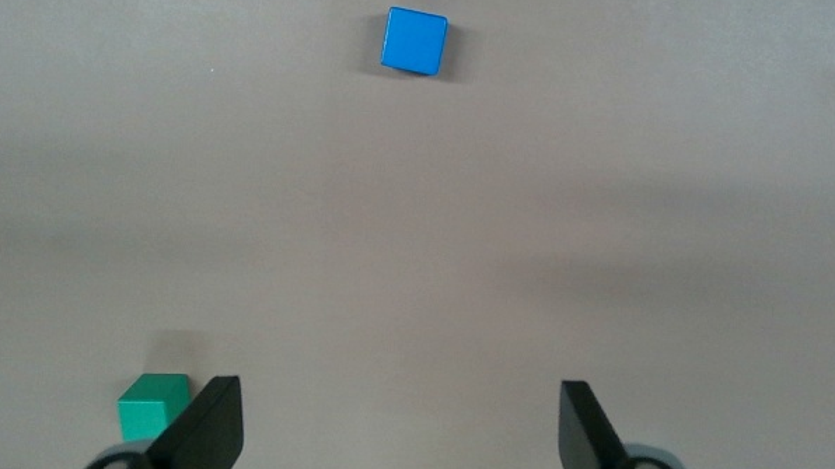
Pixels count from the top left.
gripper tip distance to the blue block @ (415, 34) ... 35.0 cm
